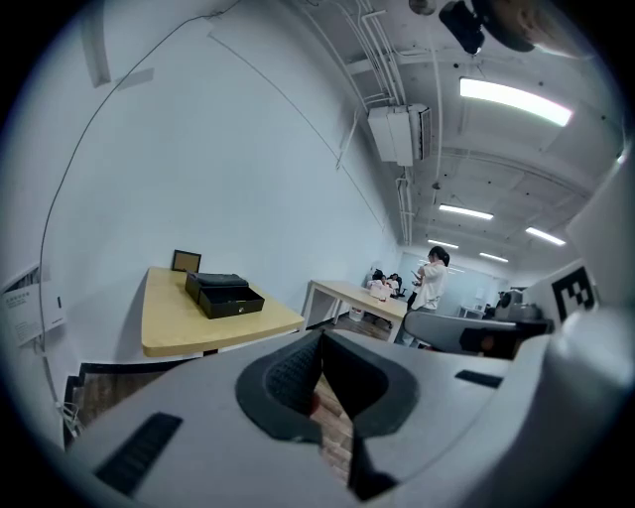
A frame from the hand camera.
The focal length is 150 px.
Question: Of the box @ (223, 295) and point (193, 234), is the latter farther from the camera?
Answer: Yes.

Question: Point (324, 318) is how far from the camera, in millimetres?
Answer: About 2114 millimetres from the camera.

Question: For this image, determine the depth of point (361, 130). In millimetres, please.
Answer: It's 1820 millimetres away.

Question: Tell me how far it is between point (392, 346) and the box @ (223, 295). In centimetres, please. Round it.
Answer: Straight line: 65 centimetres.

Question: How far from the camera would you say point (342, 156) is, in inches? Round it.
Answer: About 60 inches from the camera.

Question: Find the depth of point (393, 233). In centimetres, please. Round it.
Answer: It's 469 centimetres away.

